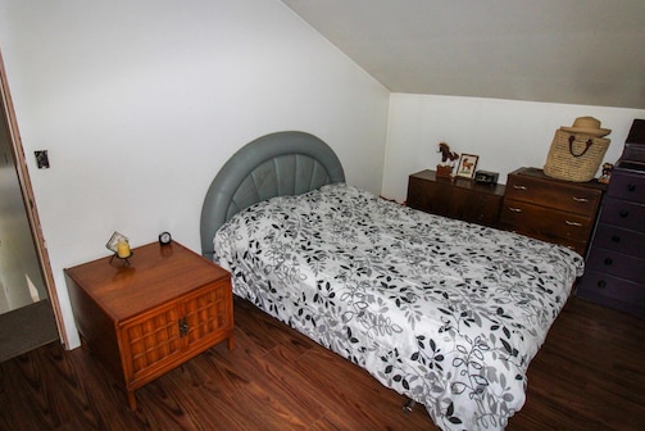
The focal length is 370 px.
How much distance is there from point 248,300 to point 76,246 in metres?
1.17

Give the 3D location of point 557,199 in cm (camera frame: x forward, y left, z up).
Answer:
(286, -185, 13)

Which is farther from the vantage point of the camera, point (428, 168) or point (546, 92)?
point (428, 168)

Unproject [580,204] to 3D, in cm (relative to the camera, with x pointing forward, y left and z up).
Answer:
(276, -197, 8)

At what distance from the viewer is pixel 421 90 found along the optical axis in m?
3.66

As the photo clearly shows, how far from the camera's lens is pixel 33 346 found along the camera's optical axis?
2.31 metres

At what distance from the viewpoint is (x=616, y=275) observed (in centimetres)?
274

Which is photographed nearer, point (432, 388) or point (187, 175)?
point (432, 388)

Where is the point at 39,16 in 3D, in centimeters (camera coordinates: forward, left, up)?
(175, 133, 94)

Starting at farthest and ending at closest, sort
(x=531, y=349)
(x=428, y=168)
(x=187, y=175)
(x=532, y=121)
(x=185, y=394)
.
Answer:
(x=428, y=168) → (x=532, y=121) → (x=187, y=175) → (x=185, y=394) → (x=531, y=349)

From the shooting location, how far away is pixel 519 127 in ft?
10.7

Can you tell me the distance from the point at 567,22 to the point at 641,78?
31.4 inches

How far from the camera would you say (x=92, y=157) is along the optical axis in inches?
81.8

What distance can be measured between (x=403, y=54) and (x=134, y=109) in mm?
2049

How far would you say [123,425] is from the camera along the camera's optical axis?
5.92 feet

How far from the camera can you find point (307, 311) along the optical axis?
2.21 meters

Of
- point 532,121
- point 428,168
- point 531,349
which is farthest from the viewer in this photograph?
point 428,168

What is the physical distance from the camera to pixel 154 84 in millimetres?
2198

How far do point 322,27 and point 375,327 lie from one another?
2.34 m

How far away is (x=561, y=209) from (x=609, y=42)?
128cm

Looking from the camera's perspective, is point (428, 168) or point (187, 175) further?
point (428, 168)

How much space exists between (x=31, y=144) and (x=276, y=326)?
1733mm

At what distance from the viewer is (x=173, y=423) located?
5.96 feet
